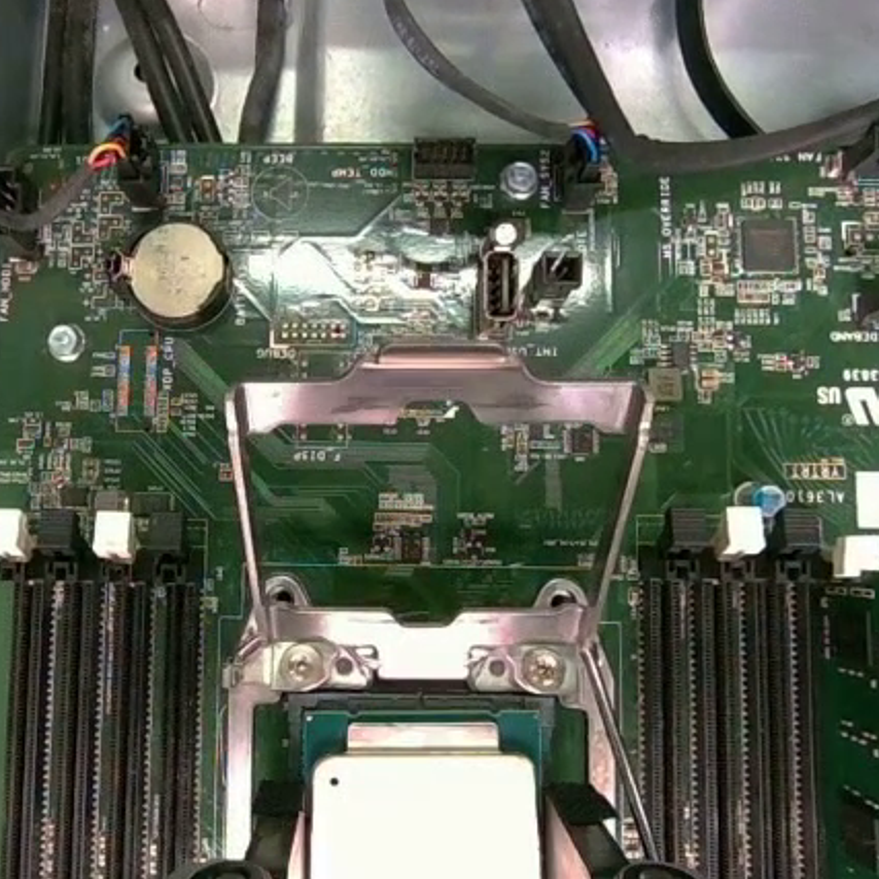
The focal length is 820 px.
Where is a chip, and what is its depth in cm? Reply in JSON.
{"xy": [768, 239], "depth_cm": 16.8}
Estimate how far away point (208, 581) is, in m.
0.164
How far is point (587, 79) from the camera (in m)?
0.136
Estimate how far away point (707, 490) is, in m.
0.164
